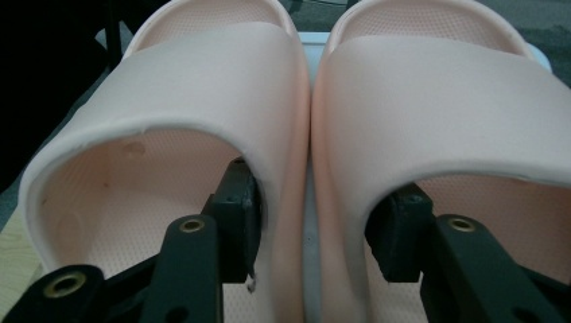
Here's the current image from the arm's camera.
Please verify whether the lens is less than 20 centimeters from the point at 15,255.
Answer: No
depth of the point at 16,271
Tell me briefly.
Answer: About 32.5 centimeters from the camera.
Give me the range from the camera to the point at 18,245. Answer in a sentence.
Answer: The camera is 33.8 centimeters from the point at 18,245.
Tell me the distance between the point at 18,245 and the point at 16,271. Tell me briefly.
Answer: roughly 3.0 centimeters
